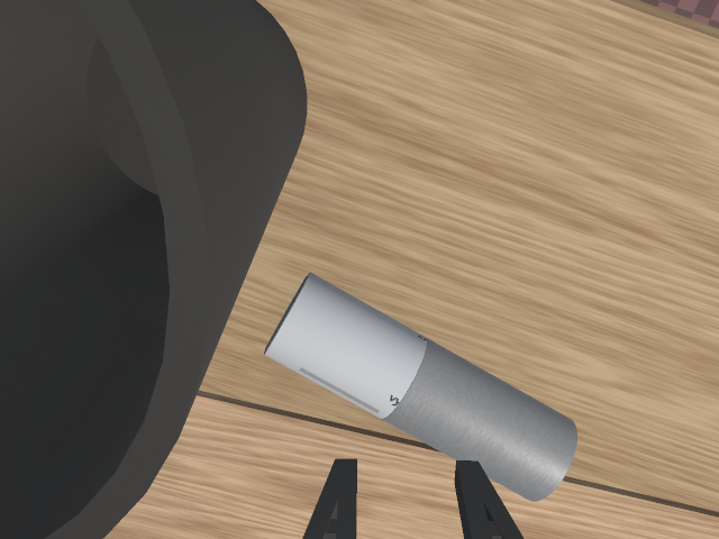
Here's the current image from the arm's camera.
Lining the jaws up with the cup at (110, 234) requires a translation of 6 cm to the left and 4 cm up.
Right now, the battery at (424, 389) is 2 cm from the gripper tips.
Lining up the fingers on pixel (380, 133) means moving them 0 cm to the left and 6 cm up.
The axial distance from the jaws to pixel (202, 417) is 4 cm.
The approach-axis offset between the TCP and pixel (448, 312) is 4 cm.
